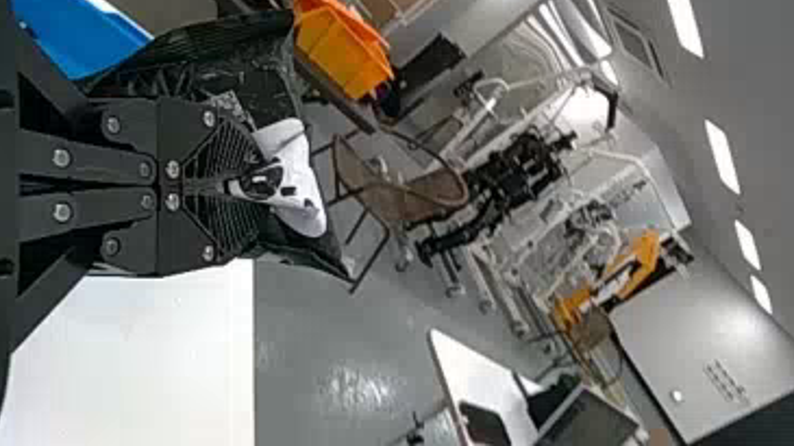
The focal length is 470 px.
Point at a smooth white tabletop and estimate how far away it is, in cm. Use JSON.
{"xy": [153, 357], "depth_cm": 39.6}
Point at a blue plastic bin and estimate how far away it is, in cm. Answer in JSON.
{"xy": [61, 5], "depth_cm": 49.9}
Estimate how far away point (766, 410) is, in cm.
600.4
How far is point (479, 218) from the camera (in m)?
3.29
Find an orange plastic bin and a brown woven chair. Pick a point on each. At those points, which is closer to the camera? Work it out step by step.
Orange plastic bin: pixel (338, 53), depth ≈ 146.8 cm
Brown woven chair: pixel (418, 196), depth ≈ 196.6 cm
Depths: 146.8 < 196.6
Closer: orange plastic bin
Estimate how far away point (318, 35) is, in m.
1.42
